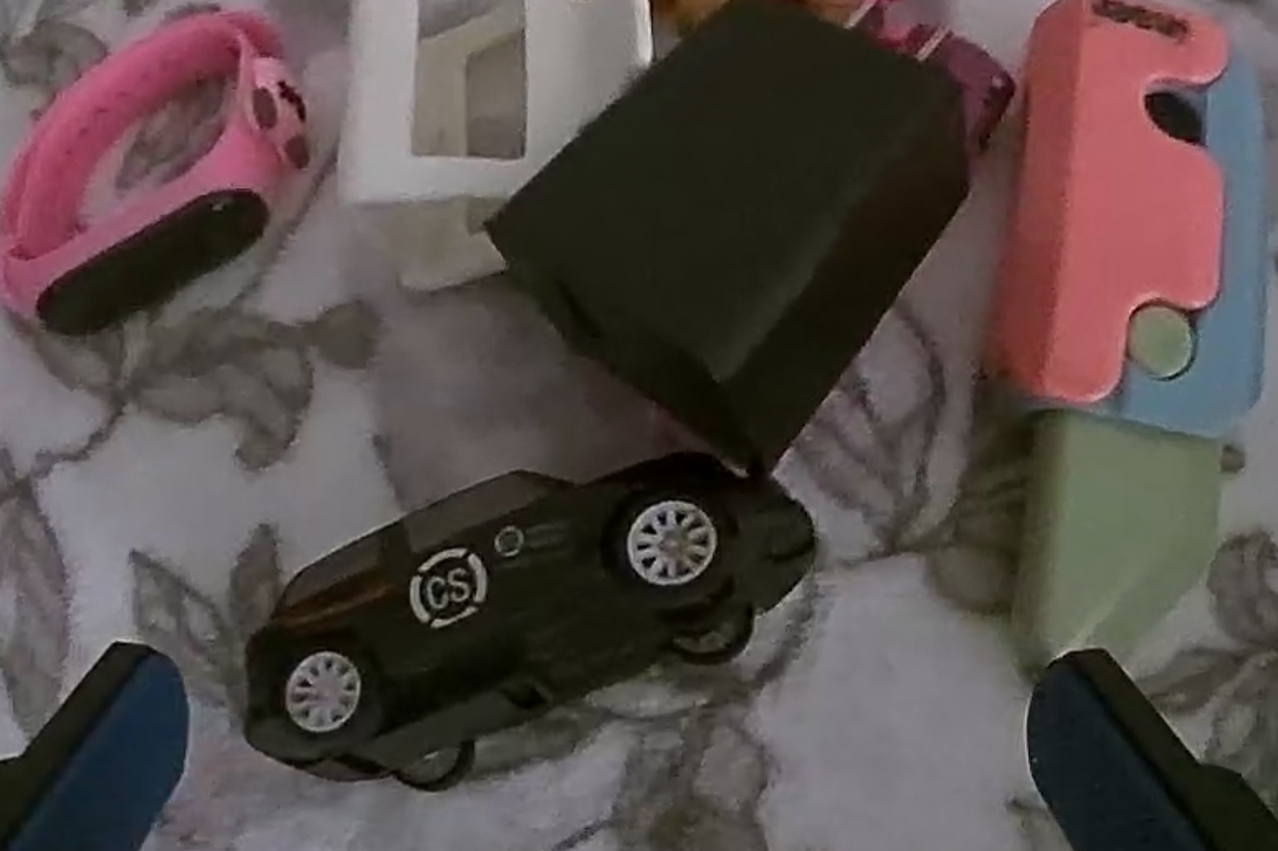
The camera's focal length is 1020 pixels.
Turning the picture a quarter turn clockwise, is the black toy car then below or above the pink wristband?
Below.

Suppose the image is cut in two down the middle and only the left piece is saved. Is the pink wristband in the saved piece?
Yes.

